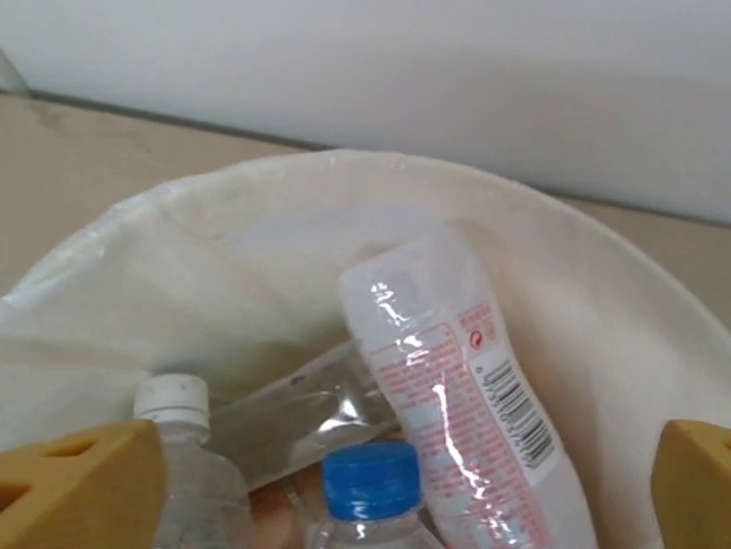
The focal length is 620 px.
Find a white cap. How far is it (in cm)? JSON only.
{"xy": [172, 398], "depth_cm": 25.6}
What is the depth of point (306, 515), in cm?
26.4
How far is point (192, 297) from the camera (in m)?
0.24
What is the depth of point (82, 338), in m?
0.21
